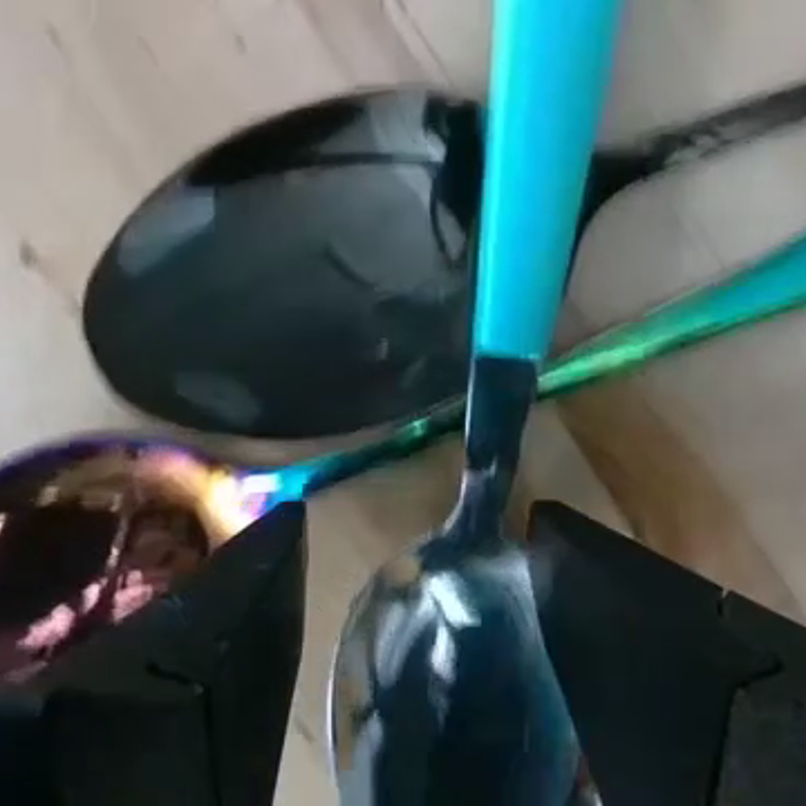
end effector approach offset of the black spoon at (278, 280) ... 1.2 centimetres
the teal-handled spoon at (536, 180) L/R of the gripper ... right
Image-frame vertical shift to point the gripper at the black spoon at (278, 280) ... up
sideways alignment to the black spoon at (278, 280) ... left 2.2 centimetres
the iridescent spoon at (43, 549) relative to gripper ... left 6.0 centimetres, then down 0.4 centimetres, then forward 0.2 centimetres
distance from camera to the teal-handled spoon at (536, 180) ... 8.9 centimetres
